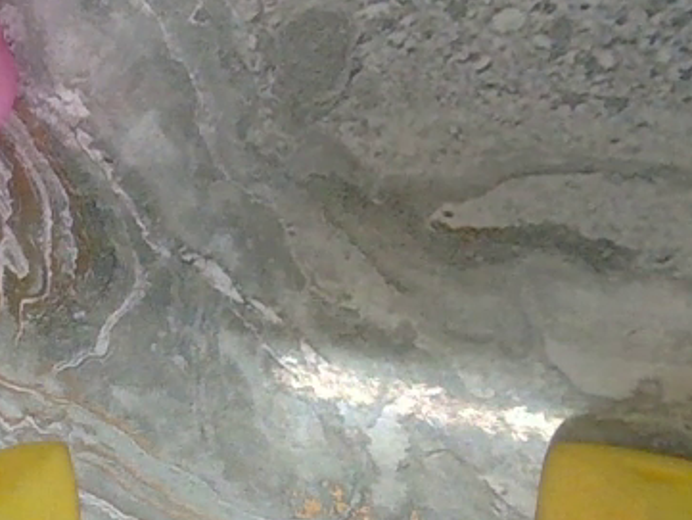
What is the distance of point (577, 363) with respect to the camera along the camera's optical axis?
0.089 meters

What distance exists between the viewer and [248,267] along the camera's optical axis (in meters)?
0.104

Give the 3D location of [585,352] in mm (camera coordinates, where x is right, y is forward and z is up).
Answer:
(27, 88, -10)

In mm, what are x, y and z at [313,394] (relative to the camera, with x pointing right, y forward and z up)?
(-5, 107, -19)

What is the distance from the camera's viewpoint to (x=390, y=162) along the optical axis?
89mm

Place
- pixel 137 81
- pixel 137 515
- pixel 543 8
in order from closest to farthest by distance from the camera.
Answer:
1. pixel 543 8
2. pixel 137 81
3. pixel 137 515

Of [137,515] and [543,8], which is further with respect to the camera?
[137,515]

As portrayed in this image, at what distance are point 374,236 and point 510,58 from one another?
2.7 cm

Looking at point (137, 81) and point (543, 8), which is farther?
point (137, 81)

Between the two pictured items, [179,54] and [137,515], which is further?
[137,515]

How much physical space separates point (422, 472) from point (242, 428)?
28 millimetres

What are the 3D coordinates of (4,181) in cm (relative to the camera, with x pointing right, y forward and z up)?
(-5.5, 11.7, 1.3)

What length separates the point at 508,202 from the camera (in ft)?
0.281

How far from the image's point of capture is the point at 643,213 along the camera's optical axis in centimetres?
8.0

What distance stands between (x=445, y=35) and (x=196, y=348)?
0.059 meters

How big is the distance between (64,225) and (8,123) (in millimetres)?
18

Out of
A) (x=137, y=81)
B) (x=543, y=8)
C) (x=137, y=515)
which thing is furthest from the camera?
(x=137, y=515)

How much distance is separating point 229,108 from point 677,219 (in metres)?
0.054

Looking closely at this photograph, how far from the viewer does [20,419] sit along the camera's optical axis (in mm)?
137

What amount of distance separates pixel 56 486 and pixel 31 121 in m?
0.054

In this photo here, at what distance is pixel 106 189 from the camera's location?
109 mm

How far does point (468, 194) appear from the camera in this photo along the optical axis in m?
0.087

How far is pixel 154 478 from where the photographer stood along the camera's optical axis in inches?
5.00
